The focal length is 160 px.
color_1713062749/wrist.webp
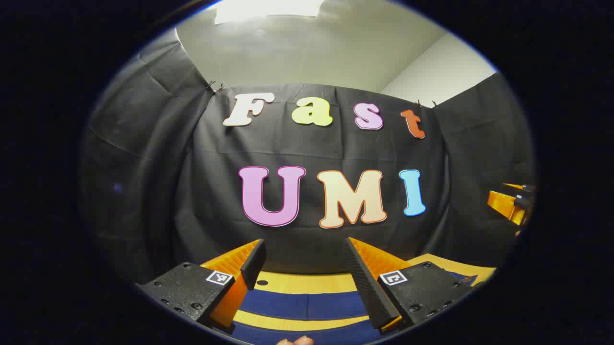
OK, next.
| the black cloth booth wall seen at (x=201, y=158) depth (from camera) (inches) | 27.9 |
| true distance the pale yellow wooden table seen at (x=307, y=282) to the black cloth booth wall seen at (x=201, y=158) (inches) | 35.9 |
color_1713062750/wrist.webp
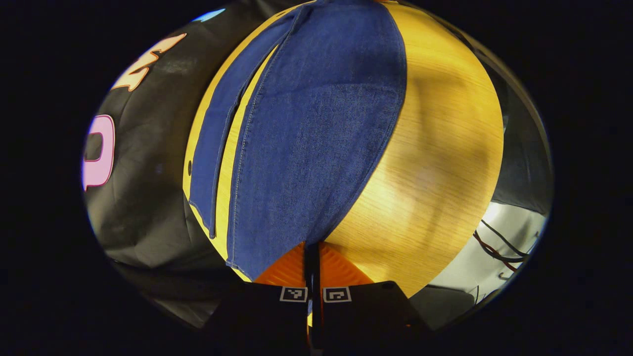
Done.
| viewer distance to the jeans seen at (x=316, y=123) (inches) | 5.4 |
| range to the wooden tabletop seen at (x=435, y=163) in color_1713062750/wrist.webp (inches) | 3.4 |
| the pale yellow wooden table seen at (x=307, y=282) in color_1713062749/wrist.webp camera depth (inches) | 21.8 |
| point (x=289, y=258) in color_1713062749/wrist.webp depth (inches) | 25.9 |
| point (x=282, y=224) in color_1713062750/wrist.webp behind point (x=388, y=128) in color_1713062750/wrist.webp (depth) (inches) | 2.4 |
